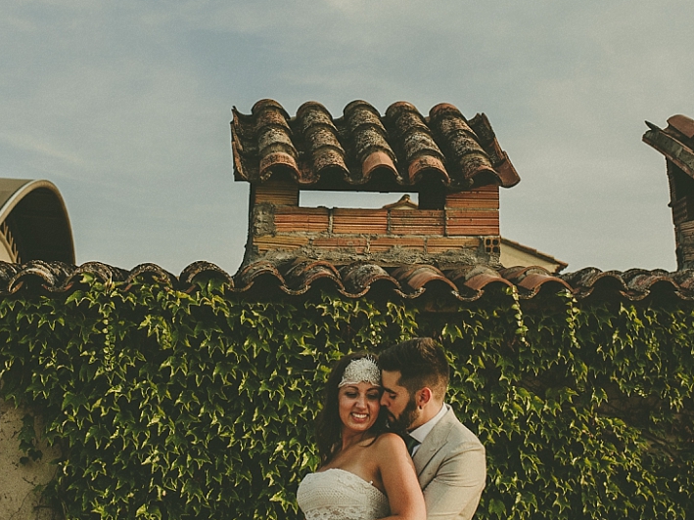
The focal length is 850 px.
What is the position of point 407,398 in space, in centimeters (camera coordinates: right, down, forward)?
(24, 56, 358)

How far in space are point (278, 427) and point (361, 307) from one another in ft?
3.14

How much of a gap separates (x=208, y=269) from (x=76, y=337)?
97cm

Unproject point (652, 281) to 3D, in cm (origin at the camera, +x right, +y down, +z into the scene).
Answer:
(206, 13, 601)

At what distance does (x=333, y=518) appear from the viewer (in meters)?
3.46

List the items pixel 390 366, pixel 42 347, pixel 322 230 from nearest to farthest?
pixel 390 366 → pixel 42 347 → pixel 322 230

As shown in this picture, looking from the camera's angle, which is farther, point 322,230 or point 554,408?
point 322,230

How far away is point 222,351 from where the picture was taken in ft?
18.5

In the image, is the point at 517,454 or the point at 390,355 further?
the point at 517,454

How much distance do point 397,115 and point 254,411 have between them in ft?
15.9

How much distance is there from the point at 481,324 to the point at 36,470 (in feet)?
10.3

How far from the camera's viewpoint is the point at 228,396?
5.67 m

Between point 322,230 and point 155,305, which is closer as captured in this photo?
point 155,305

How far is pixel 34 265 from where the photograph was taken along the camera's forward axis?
5660 mm

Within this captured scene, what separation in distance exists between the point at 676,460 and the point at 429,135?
4116 millimetres

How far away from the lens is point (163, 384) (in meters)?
5.60

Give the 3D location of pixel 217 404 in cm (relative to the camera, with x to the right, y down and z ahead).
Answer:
(-86, 94, 565)

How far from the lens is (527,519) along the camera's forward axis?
5822 millimetres

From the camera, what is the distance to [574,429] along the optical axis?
19.4 ft

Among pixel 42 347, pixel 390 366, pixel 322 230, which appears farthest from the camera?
pixel 322 230

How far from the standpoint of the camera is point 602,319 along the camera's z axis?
19.7 ft

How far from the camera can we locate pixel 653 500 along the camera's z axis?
19.5ft

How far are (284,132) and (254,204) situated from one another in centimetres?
109
